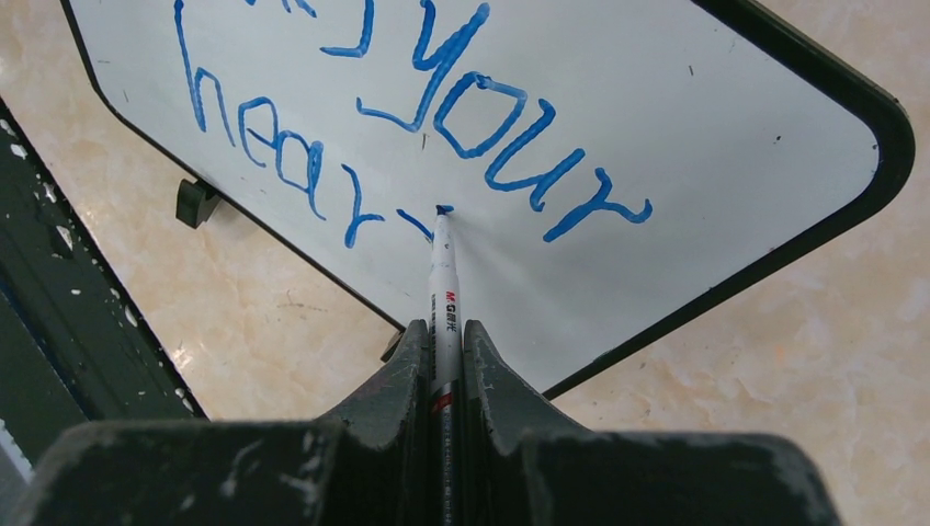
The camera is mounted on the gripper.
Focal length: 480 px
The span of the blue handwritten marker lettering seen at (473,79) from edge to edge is 2 cm.
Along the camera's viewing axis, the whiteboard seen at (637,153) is 13 cm out.
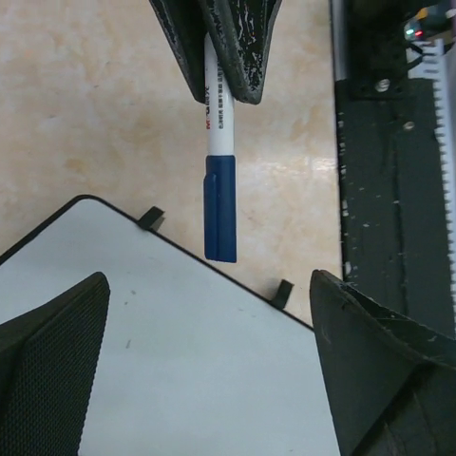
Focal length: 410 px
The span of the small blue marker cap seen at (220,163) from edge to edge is 1 cm.
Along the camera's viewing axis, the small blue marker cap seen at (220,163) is 15 cm out.
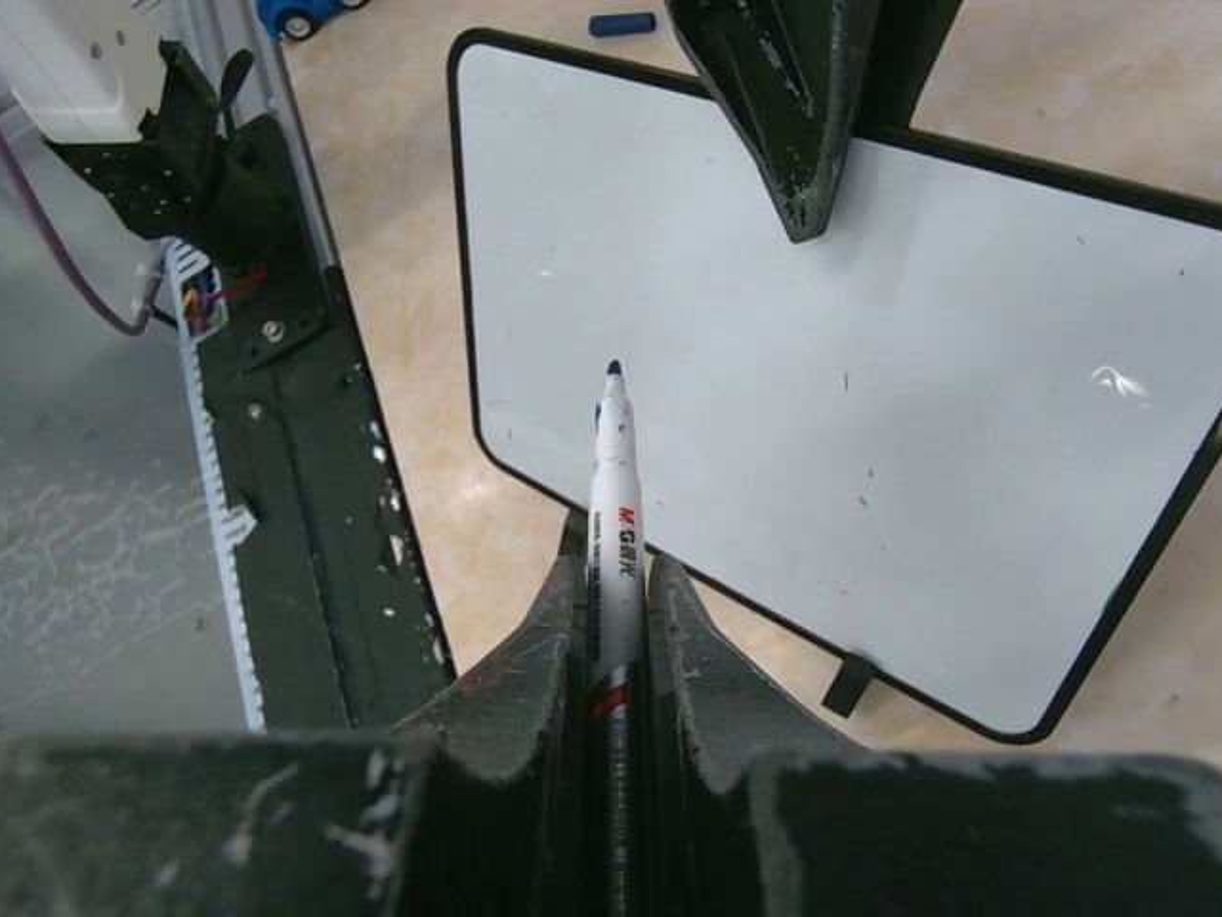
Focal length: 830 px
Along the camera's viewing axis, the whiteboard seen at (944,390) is 26 cm out.
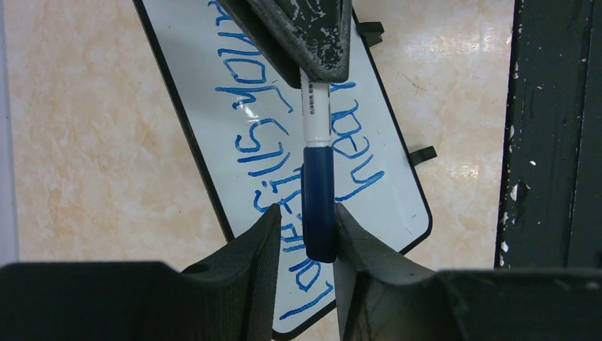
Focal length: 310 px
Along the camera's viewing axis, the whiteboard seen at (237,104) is 24 cm out.
